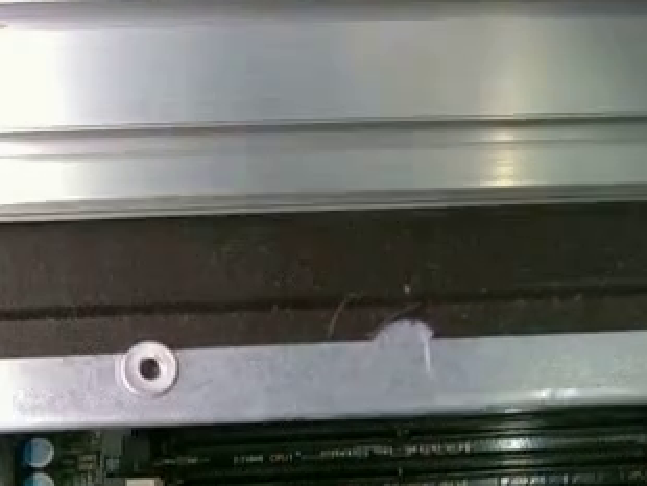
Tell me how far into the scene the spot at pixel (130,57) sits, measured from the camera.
Looks like 25.6 centimetres.
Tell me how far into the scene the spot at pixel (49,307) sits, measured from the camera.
Looks like 7.0 centimetres.
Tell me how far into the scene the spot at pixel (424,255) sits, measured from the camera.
Looks like 7.6 centimetres.
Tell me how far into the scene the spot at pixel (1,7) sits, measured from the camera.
Looks like 25.0 centimetres.
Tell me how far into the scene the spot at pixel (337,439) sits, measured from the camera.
Looks like 21.9 centimetres.
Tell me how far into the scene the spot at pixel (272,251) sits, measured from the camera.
Looks like 7.4 centimetres.
